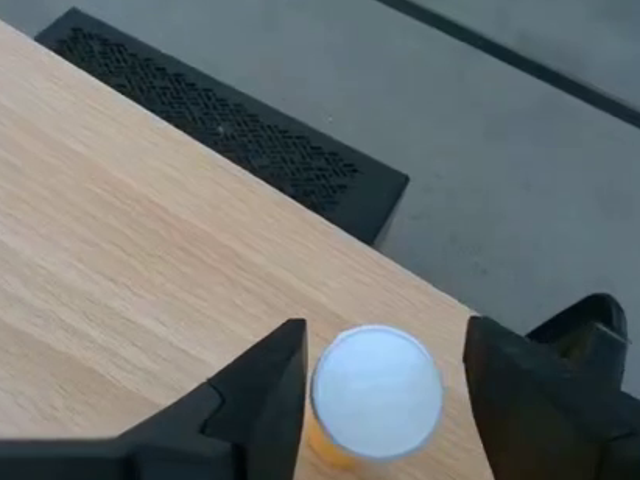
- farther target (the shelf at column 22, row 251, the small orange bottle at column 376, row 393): the shelf
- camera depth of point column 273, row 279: 17.2 cm
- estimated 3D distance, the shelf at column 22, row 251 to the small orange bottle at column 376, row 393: 13.5 cm
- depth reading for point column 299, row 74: 156.5 cm
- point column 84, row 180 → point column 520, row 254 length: 128.1 cm
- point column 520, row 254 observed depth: 130.8 cm
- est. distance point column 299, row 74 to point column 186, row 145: 144.8 cm
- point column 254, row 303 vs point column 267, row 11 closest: point column 254, row 303
